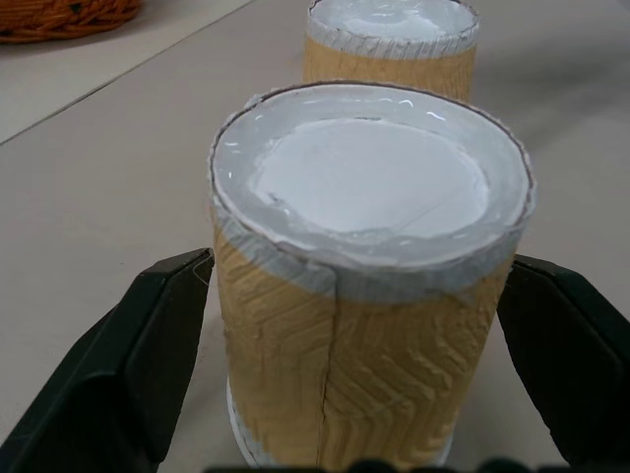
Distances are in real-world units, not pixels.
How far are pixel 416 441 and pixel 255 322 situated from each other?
0.04m

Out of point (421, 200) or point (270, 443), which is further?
point (270, 443)

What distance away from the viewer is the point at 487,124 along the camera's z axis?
0.08 meters

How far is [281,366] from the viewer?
0.07 m

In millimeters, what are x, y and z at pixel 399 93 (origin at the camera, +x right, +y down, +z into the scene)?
(18, -31, 83)

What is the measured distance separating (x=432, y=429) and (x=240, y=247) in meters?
0.05

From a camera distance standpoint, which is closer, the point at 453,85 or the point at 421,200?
the point at 421,200

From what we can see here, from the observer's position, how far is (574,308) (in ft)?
0.22

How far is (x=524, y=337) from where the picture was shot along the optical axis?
0.08 meters

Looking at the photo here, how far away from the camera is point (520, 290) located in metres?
0.08

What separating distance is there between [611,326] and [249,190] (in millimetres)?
64

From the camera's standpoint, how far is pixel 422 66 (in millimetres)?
117

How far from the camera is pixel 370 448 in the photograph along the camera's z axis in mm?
75

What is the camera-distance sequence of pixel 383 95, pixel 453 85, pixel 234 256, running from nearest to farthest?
pixel 234 256 < pixel 383 95 < pixel 453 85

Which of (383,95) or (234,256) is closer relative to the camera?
(234,256)

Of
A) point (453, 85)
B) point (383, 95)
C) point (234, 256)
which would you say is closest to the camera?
point (234, 256)

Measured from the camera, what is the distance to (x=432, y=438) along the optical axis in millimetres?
80

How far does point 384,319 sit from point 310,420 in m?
0.03

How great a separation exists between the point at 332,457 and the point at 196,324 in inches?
1.56

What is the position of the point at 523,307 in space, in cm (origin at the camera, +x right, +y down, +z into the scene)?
(4.4, 1.5, 8.1)

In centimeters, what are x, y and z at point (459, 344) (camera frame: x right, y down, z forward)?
(2.5, 1.8, 6.6)

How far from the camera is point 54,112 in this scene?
9.54 inches

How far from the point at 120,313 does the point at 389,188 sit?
50mm
